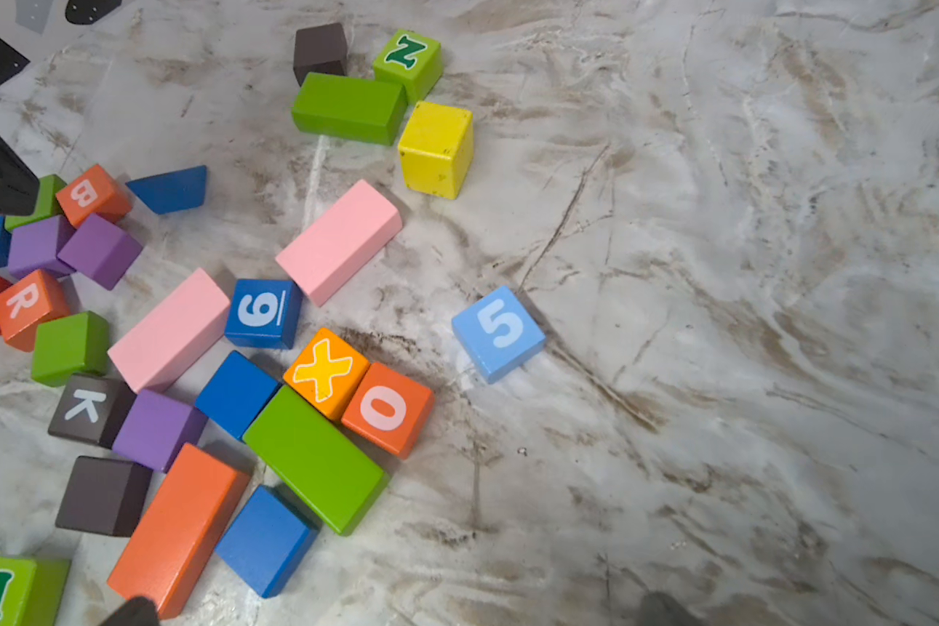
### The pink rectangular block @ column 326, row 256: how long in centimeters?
5.9 centimeters.

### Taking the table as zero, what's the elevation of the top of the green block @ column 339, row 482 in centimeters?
1.6 centimeters.

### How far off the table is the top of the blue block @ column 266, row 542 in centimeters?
1.5 centimeters.

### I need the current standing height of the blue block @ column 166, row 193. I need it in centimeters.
2.4 centimeters.

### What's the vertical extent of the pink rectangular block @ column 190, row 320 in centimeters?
1.5 centimeters.

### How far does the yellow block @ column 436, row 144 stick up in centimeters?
3.0 centimeters.

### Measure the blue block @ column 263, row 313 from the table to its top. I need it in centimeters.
1.5 centimeters.

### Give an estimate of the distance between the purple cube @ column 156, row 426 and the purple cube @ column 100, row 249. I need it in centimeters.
10.5 centimeters.

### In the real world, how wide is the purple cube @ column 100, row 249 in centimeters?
3.4 centimeters.

